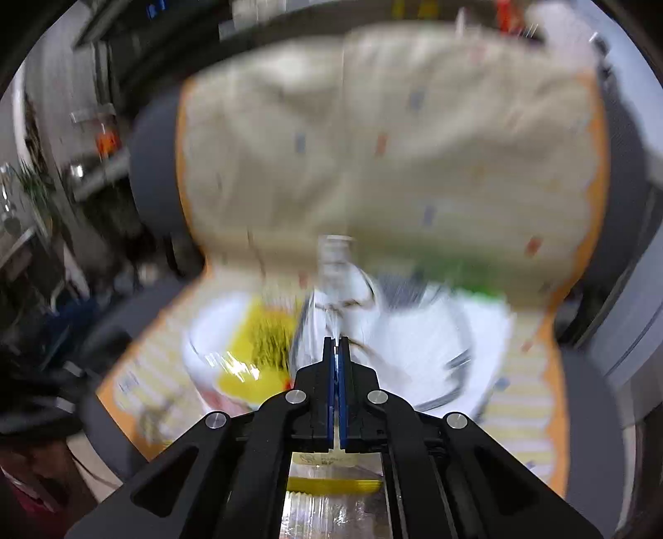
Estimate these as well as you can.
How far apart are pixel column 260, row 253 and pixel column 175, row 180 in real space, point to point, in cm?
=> 20.4 centimetres.
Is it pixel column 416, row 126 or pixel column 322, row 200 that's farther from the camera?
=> Pixel column 322, row 200.
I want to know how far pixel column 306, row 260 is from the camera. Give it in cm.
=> 34.9 centimetres.
